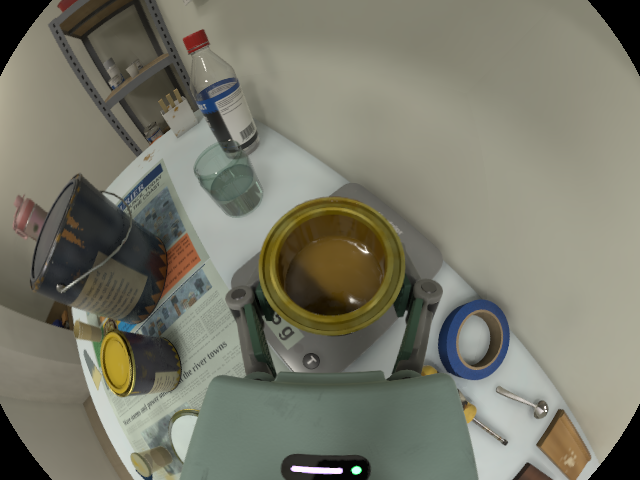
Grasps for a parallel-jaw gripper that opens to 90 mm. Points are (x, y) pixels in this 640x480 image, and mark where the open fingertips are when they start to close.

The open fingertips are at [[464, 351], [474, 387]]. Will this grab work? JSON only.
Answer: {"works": false, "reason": "slips"}

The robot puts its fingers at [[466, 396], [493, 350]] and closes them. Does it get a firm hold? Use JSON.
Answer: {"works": false, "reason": "finger_hits_object"}

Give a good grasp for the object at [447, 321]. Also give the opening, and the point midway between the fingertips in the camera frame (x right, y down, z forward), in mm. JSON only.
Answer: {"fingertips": [[454, 394], [480, 345]], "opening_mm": 66, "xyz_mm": [174, 152, 180]}

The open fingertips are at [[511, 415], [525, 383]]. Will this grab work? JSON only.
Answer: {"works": true}

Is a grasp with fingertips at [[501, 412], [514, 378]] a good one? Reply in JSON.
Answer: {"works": false, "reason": "slips"}

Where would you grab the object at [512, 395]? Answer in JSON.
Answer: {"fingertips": [[515, 409], [524, 390]]}

